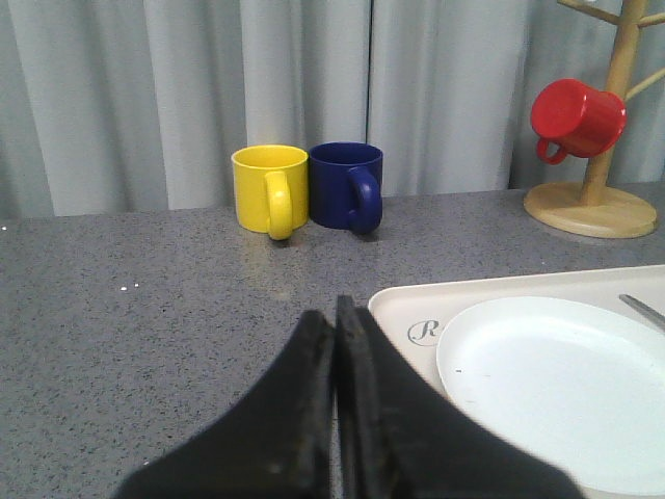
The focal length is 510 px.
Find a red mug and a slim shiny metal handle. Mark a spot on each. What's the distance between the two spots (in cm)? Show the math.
Red mug: pixel (576, 116), depth ≈ 51.7 cm
Slim shiny metal handle: pixel (647, 312), depth ≈ 44.2 cm
Difference across the image ≈ 18.6 cm
Depth difference = 51.7 - 44.2 = 7.5 cm
Total distance = √(difference across the image² + depth difference²) = √(18.6² + 7.5²) = 20.1 cm
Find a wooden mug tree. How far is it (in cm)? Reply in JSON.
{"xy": [587, 208], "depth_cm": 62.3}
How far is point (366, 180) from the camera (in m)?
0.551
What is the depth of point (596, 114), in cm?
51.9
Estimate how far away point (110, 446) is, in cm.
32.1
